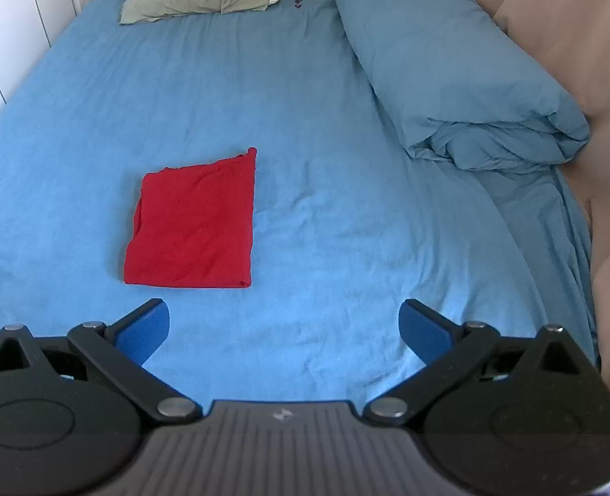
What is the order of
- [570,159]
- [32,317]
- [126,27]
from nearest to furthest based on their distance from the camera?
[32,317] → [570,159] → [126,27]

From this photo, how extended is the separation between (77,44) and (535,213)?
1.678m

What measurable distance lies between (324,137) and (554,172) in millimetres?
653

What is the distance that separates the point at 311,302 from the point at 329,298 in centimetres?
3.3

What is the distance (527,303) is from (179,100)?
1004 millimetres

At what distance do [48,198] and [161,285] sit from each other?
405 mm

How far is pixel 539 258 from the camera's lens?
2.307 feet

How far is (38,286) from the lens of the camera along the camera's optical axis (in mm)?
580

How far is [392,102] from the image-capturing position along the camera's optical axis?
0.763m

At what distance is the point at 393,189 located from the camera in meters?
0.765

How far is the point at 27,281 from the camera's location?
22.87 inches

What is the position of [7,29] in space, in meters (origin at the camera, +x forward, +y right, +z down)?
(0.933, -1.267, -0.925)

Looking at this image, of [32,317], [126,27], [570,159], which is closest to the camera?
[32,317]

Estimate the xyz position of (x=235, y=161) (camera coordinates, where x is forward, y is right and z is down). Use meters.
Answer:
(0.779, -0.155, -0.192)

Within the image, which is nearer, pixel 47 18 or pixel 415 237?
pixel 415 237

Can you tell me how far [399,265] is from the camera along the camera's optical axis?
2.194ft

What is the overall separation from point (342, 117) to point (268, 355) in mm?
624

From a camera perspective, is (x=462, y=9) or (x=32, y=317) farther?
(x=462, y=9)

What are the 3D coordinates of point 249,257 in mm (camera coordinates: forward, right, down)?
(650, -101, 17)

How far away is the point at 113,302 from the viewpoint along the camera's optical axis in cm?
58.7

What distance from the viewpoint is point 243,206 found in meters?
0.709

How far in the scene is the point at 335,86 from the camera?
0.967 m
